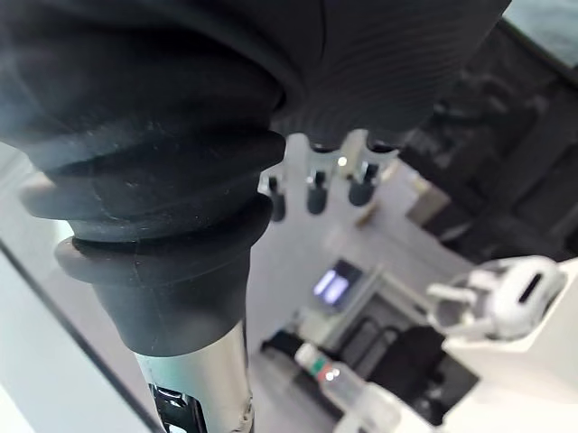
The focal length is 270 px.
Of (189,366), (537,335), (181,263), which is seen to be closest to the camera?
(181,263)

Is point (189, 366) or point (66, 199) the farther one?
point (189, 366)

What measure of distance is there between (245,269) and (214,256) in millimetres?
21

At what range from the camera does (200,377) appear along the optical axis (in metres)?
0.088

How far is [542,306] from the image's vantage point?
0.431 metres

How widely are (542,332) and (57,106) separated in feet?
1.988

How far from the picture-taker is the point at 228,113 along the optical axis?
4.9 centimetres

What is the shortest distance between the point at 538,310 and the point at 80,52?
1.996 ft

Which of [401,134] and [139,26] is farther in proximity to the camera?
[401,134]

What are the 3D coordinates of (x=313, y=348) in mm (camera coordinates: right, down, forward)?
(64, 240, 537)

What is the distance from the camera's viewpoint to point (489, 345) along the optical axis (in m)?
0.459

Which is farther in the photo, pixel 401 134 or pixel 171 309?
pixel 401 134

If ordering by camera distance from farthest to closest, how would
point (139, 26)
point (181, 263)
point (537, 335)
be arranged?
point (537, 335) > point (181, 263) > point (139, 26)

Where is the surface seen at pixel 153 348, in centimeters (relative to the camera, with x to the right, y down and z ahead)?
(-3.6, 3.4, 7.7)

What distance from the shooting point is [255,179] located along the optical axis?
63 millimetres

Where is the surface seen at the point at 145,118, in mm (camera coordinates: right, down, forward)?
(-22, -18, 44)

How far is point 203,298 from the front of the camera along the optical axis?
73 mm

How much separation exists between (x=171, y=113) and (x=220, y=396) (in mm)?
93

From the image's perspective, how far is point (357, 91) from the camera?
2.87 inches

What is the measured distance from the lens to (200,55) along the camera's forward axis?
0.138 feet

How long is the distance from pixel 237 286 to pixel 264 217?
0.079 ft

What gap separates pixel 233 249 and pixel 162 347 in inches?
1.53

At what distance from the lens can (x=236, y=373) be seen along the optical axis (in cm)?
9.6
